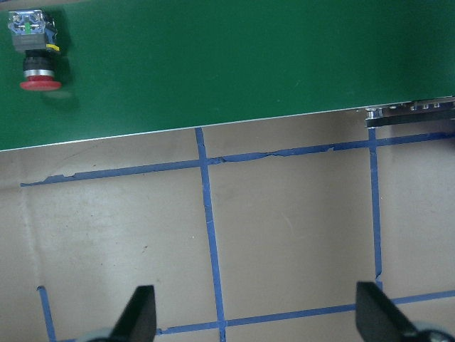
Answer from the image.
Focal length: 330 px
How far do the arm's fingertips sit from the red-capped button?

About 324 mm.

